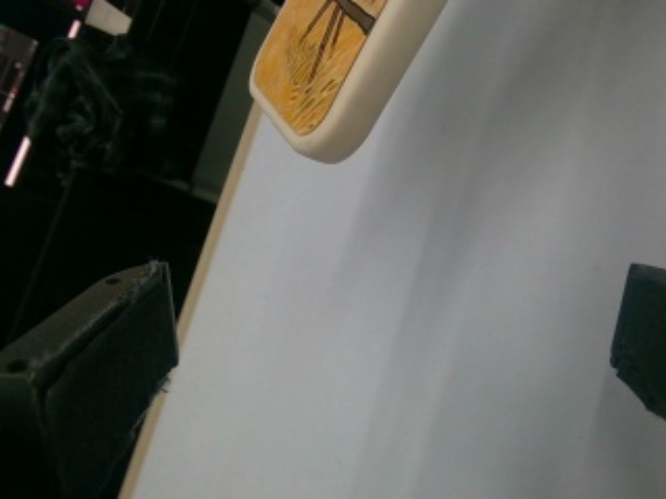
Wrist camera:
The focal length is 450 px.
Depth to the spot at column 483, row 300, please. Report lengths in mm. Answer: ~175 millimetres
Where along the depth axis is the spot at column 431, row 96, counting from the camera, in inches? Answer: ~9.3 inches
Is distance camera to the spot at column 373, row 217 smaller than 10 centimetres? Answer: no
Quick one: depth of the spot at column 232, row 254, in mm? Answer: ~379 millimetres
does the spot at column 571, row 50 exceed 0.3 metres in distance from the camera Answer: no
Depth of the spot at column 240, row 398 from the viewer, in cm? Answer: ~29.8 centimetres
